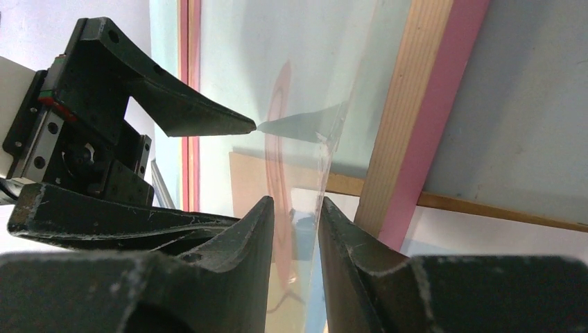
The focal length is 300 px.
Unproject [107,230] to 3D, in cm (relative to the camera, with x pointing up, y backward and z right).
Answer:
(-3.1, -14.8, -9.5)

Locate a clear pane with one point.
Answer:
[305,83]

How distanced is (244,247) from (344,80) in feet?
0.369

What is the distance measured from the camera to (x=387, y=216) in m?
0.117

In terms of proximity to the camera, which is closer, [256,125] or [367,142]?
[367,142]

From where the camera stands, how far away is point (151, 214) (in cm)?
16.6

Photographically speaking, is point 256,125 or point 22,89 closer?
point 22,89

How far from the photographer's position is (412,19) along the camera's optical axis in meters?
0.095

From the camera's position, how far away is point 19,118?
5.66 inches

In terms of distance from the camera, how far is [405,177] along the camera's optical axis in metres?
0.114

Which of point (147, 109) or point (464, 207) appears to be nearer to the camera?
point (464, 207)

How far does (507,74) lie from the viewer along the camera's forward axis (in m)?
0.098

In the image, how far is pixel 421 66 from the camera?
9.5 cm

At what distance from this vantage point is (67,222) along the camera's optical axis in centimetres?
13.4

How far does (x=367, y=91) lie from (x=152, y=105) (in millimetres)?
153

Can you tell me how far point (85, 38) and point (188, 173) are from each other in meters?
0.266

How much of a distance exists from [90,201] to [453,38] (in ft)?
0.556

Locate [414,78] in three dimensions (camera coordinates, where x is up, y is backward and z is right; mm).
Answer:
(29, -98, 39)
